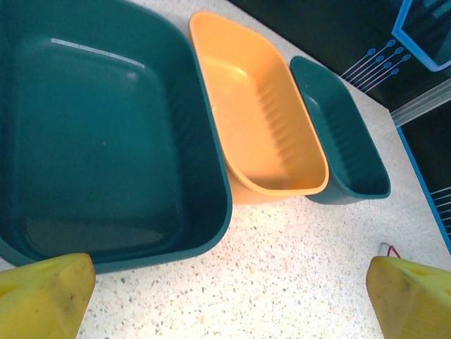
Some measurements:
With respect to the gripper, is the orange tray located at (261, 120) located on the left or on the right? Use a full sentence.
For alignment with the orange tray located at (261, 120), the direction of travel is right.

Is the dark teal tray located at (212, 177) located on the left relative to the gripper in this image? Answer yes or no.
yes

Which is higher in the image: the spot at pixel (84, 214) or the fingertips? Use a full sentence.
In the image, the spot at pixel (84, 214) appears higher than the fingertips.

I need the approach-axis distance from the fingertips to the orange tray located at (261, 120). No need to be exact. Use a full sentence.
The gripper's remaining advance to be level with the orange tray located at (261, 120) is 33 cm.

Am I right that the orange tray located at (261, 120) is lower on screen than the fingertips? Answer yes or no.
No.

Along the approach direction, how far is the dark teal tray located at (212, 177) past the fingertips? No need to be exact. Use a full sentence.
Ignoring sideways offset, the dark teal tray located at (212, 177) is ahead of the fingertips along the gripper's axis by 14 cm.

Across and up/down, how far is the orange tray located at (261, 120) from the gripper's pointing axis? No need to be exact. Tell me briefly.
Shift 5 cm to the right and 5 cm down.

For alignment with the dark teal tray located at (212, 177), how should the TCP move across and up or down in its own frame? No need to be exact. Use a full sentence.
Move the gripper 2 cm to the left and 4 cm down.

